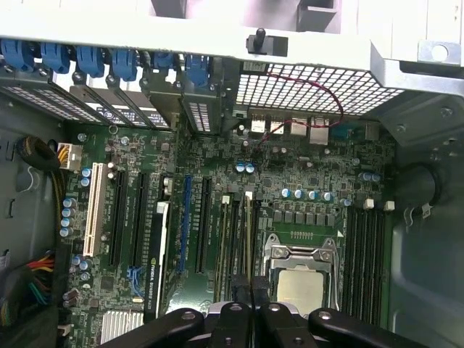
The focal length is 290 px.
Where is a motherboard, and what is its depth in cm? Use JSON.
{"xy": [176, 213], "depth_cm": 22.4}
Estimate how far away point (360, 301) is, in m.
0.277
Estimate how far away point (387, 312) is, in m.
0.278
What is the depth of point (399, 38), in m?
0.318
